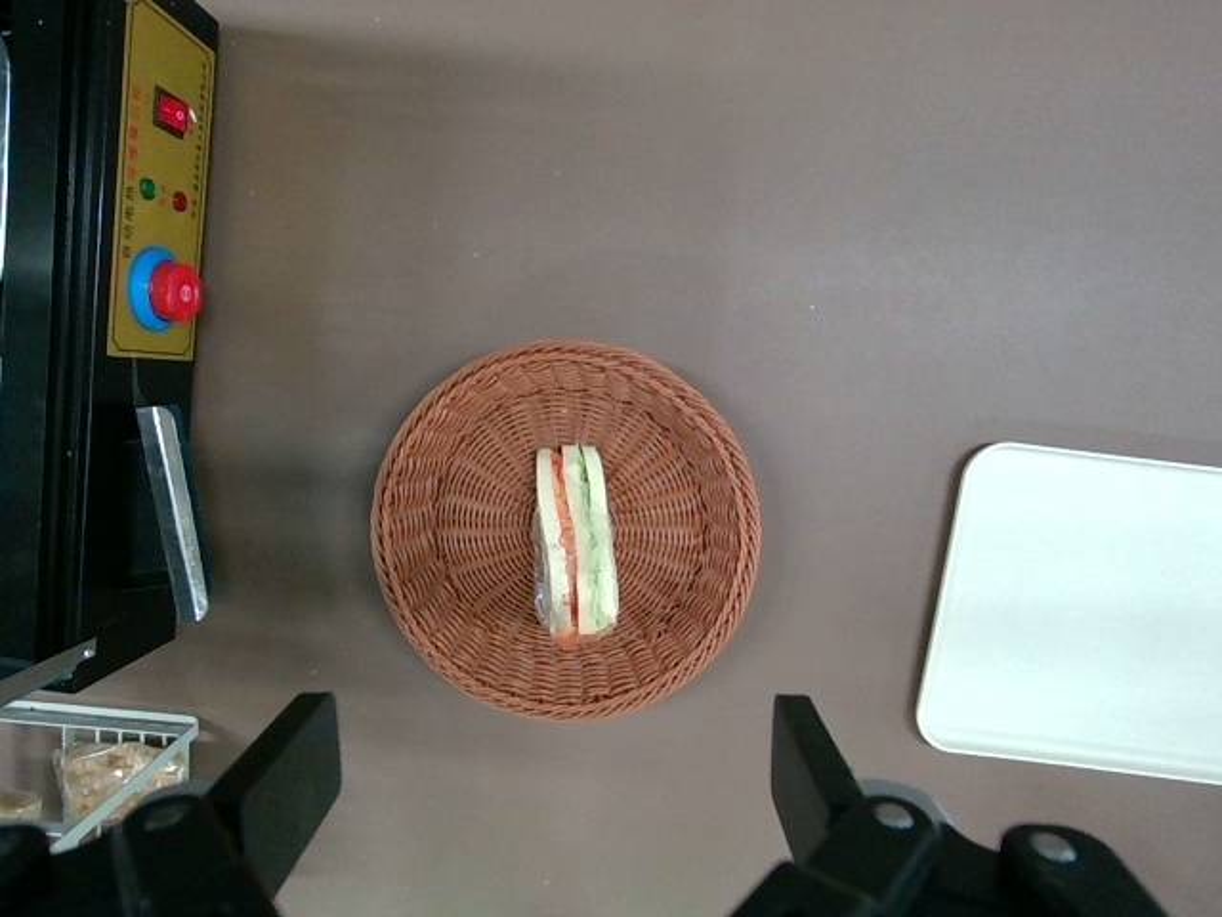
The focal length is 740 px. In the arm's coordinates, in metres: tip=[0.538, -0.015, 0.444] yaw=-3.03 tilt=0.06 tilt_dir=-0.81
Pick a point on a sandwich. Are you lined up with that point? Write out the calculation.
Sandwich: pixel (575, 545)
Spot straight below the gripper: (617, 471)
Gap right in the picture ≈ -0.028 m
Gap up in the picture ≈ -0.042 m
Picture right, in the arm's axes = (cos(yaw), sin(yaw)) = (cos(-3.03), sin(-3.03)) = (-0.994, -0.111)
Picture up, in the arm's axes = (-sin(yaw), cos(yaw)) = (0.111, -0.994)
Move = gap right × picture right + gap up × picture up = -0.028 × (-0.994, -0.111) + (-0.042) × (0.111, -0.994) = (0.023, 0.045) m
Goal = tip + move = (0.538, -0.015) + (0.023, 0.045) = (0.561, 0.030) m
Distance to move = √(0.023² + 0.045²) = 0.051 m
Lined up (within 0.02 m)? 0.051 ≥ 0.02, so no
